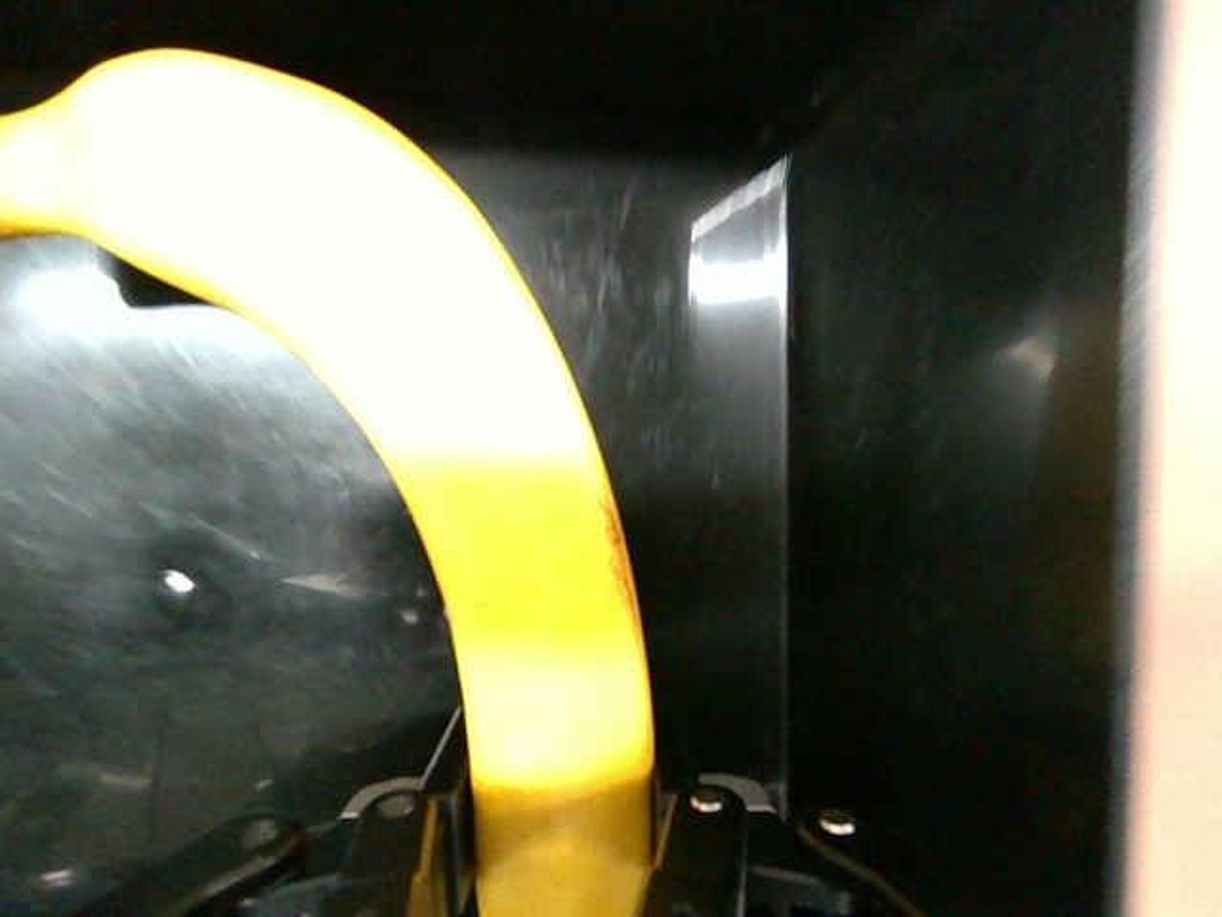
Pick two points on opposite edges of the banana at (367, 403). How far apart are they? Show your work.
Actual size ≈ 12.1 cm
Endpoints: (123, 58), (650, 801)
Size in pixels = √((650 − 123)² + (801 − 58)²) = 911 px
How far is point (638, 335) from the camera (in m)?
0.18
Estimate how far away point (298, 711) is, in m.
0.17
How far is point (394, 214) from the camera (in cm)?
8.9
